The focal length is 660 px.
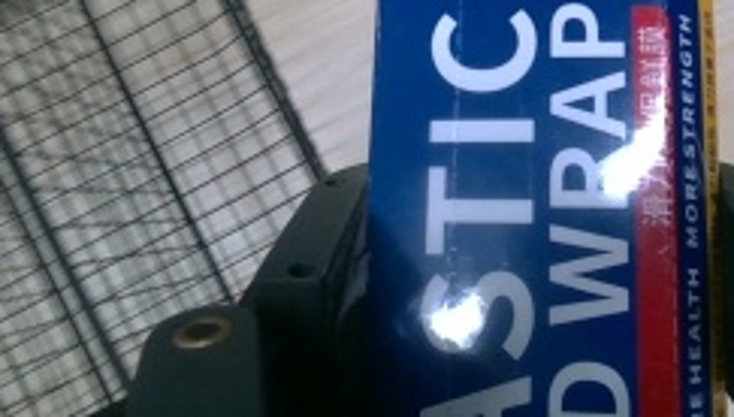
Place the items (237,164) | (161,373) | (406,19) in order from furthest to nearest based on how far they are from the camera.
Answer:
(237,164)
(406,19)
(161,373)

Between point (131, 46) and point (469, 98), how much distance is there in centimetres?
30.7

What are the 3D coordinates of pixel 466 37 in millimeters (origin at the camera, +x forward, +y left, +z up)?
(85, -13, 23)

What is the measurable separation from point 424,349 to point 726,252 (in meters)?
0.040

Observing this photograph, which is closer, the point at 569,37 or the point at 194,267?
the point at 569,37

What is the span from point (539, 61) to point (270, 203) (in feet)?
0.891

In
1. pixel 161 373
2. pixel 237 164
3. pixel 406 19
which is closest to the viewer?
pixel 161 373

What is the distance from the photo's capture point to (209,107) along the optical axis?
1.143 ft

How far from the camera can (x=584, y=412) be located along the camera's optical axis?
76mm

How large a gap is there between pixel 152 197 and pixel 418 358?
29.1 cm

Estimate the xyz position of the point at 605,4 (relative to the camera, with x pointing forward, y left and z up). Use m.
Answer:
(0.081, -0.031, 0.027)

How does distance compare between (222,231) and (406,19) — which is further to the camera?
(222,231)

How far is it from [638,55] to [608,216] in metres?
0.021

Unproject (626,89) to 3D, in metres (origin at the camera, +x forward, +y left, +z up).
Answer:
(0.079, -0.033, 0.015)

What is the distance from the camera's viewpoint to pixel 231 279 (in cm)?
34.5

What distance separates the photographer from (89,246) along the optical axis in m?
0.354

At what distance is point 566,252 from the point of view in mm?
78

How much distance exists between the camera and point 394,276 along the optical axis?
0.085 m

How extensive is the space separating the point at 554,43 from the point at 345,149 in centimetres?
26.1

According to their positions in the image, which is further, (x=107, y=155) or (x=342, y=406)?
(x=107, y=155)

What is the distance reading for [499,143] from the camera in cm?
8.2

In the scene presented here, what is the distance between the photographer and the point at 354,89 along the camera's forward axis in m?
0.341

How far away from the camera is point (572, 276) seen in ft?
0.256
